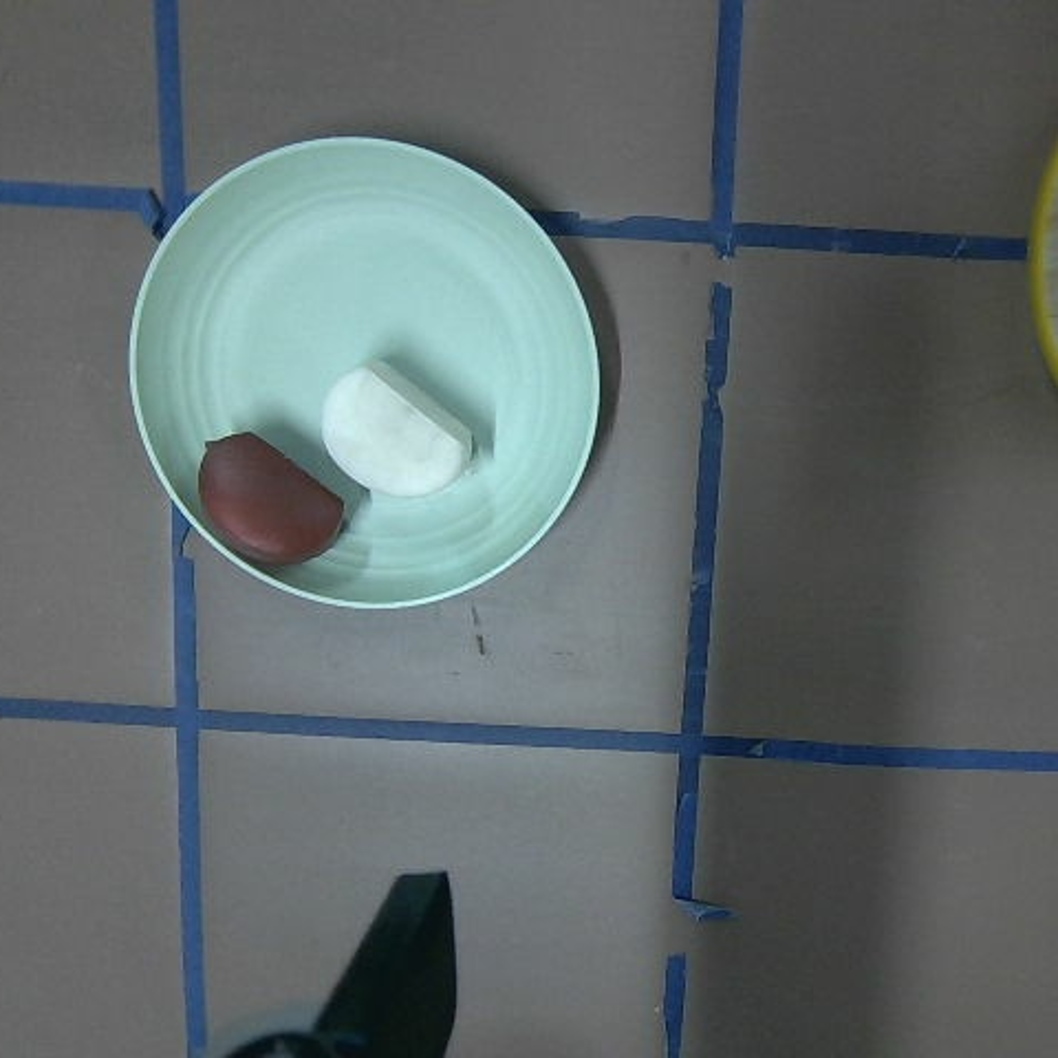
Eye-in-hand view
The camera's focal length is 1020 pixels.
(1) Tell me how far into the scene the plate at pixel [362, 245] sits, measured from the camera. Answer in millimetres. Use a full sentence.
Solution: From the lens, the plate at pixel [362, 245] is about 446 mm away.
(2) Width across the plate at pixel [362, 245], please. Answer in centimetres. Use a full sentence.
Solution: The real width of the plate at pixel [362, 245] is roughly 19.7 cm.
